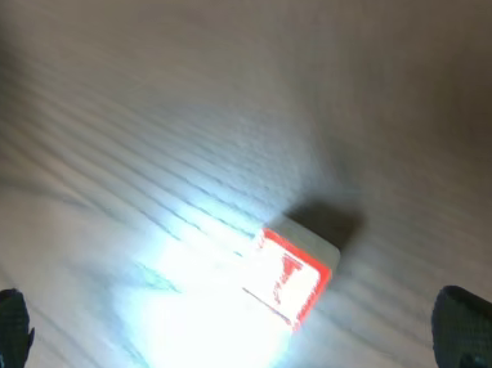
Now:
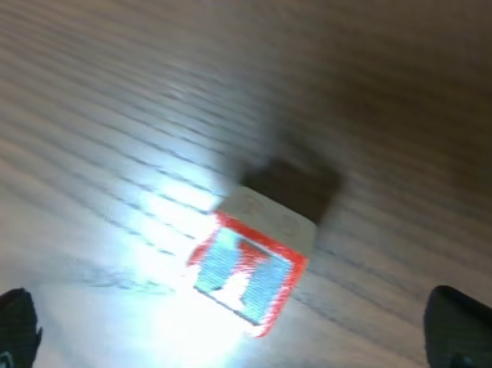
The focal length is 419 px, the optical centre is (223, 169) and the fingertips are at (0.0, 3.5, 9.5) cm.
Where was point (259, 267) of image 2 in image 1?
[294, 275]
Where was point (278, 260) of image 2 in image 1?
[309, 271]
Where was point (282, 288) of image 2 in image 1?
[311, 293]
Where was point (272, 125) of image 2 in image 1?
[311, 171]
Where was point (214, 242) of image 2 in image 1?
[258, 255]
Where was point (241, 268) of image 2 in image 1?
[280, 275]
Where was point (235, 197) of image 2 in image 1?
[277, 223]
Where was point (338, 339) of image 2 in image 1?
[352, 348]
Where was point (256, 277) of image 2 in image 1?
[291, 283]
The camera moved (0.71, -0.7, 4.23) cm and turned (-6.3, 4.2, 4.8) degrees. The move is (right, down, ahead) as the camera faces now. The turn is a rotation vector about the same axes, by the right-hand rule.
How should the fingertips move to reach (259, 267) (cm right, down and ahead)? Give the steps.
Match in image 1: (294, 275)
Lens distortion: small
Corrected for the turn = (294, 275) rotated by (6.3, -4.2, -4.8) degrees = (268, 222)
Parallax in y = 222 − 267 = -45 px
Pixels from centre = 222 − 169 = 53 px
Depth = (focal length × move down − pixels from centre × move ahead) / parallax = (419 × (-0.7) − 53 × 4.23) / (-45) = (-293.3 − 224.19) / (-45) = -517.49 / (-45) = 11.5 cm
Right of the camera = (x − centre x) × depth / focal length = (259 − 223) × 11.5 / 419 = 1.0 cm
Down from the camera = (y − centre y) × depth / focal length = (267 − 169) × 11.5 / 419 = 2.7 cm
From the fingertips = (right, down, depth) − fingertips = (1.0, 2.7, 11.5) − (0.0, 3.5, 9.5) = (1.0, -0.8, 2.0) cm
Between the fingers? no
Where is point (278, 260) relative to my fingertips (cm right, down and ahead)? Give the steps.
Match in image 1: (309, 271)
Lens distortion: small
Corrected for the turn = (309, 271) rotated by (6.3, -4.2, -4.8) degrees = (282, 216)
Parallax in y = 216 − 260 = -44 px
Pixels from centre = 216 − 169 = 47 px
Depth = (focal length × move down − pixels from centre × move ahead) / parallax = (419 × (-0.7) − 47 × 4.23) / (-44) = (-293.3 − 198.81) / (-44) = -492.11 / (-44) = 11.2 cm
Right of the camera = (x − centre x) × depth / focal length = (278 − 223) × 11.2 / 419 = 1.5 cm
Down from the camera = (y − centre y) × depth / focal length = (260 − 169) × 11.2 / 419 = 2.4 cm
From the fingertips = (right, down, depth) − fingertips = (1.5, 2.4, 11.2) − (0.0, 3.5, 9.5) = (1.5, -1.1, 1.7) cm
Between the fingers? no
